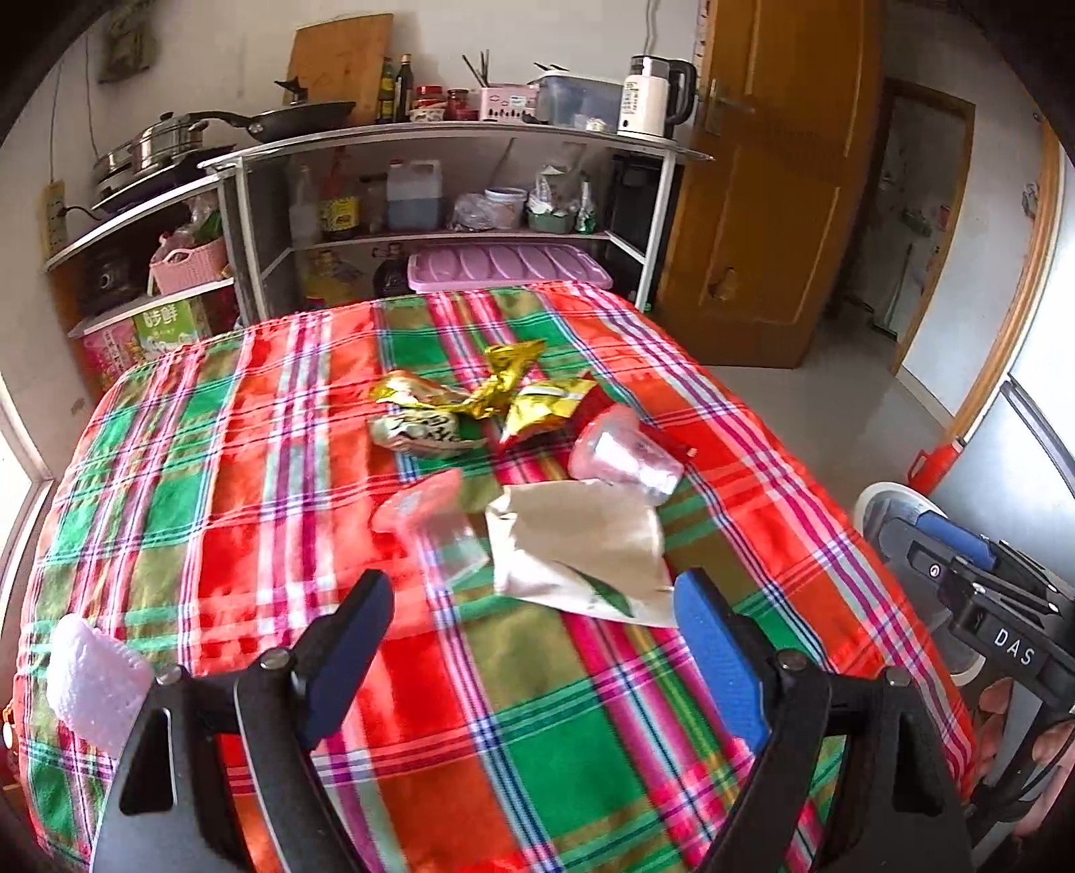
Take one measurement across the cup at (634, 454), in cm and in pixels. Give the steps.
Actual size ≈ 5.3 cm
Endpoints: (579, 435), (683, 471)
Size in pixels = √((683 - 579)² + (471 - 435)²) = 110 px
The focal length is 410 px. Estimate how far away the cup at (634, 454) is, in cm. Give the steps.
Distance = focal length · actual size / size in pixels = 410 · 5.3 / 110 = 19.8 cm
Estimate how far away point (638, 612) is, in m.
0.146
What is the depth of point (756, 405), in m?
1.247
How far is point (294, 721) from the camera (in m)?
0.053
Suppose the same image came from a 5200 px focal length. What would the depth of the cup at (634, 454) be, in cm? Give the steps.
Distance = focal length · actual size / size in pixels = 5200 · 5.3 / 110 = 250.5 cm
